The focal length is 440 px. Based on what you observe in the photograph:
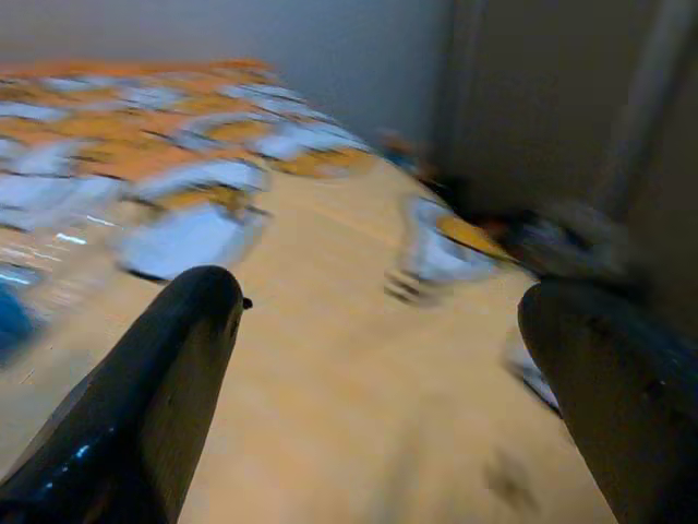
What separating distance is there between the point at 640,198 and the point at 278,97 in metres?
0.772

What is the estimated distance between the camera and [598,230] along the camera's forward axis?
0.918 m

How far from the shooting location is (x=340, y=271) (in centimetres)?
34.5

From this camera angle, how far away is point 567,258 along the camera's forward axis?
36.21 inches

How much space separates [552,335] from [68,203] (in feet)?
1.614

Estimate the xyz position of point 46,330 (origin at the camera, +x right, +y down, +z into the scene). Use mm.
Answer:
(-197, 46, 288)

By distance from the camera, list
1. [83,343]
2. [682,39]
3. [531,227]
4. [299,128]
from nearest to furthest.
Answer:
[83,343] < [299,128] < [682,39] < [531,227]

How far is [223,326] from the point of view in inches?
3.53

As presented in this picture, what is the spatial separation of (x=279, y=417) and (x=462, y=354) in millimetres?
119

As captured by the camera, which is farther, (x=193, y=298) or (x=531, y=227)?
(x=531, y=227)

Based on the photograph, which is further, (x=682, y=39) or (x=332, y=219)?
(x=682, y=39)

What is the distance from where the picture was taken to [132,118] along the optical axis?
2.475 ft

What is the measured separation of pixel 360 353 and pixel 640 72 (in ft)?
3.025

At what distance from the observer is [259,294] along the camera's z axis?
321mm

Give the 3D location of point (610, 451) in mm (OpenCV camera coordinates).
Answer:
(44, 32, 75)

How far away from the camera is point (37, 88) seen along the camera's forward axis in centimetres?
92.9

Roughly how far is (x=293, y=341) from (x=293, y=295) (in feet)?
0.150

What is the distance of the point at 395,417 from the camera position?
0.797 ft

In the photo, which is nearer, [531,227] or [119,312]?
[119,312]

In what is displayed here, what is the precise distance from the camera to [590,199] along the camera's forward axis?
40.38 inches

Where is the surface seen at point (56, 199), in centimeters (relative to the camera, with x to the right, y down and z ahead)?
(-30.5, -6.2, 46.0)

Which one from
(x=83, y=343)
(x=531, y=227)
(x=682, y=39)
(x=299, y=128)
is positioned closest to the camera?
(x=83, y=343)

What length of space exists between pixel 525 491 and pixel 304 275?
198mm
